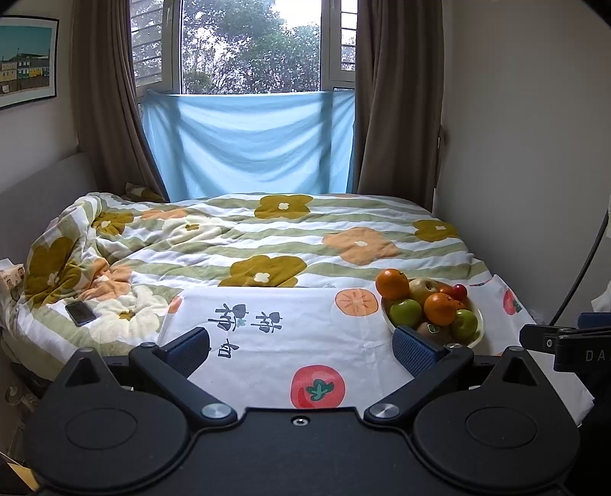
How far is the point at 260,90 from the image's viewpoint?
1.450m

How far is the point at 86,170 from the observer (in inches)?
51.06

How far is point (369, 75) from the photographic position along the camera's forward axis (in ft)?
4.178

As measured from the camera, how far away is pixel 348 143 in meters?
1.644

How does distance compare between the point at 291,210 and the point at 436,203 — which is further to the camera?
the point at 436,203

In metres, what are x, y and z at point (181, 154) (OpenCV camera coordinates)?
(-0.745, -0.693, 1.582)

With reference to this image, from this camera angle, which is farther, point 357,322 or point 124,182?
point 124,182

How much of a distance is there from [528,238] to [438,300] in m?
0.811

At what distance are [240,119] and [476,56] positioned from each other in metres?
1.371

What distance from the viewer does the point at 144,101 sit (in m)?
1.348

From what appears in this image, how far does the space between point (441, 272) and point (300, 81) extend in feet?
4.386

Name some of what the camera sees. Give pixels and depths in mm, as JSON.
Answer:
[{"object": "flowered quilt", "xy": [267, 237], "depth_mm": 1137}, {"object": "phone", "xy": [80, 313], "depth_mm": 715}]

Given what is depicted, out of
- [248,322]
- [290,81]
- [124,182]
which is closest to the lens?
[248,322]

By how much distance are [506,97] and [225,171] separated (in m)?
1.598

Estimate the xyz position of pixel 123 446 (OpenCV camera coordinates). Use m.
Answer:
(-0.038, 0.038, 0.042)

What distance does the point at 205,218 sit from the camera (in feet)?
4.113

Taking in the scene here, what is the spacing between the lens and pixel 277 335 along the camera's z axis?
18.13 inches

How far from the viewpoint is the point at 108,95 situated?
3.839 ft
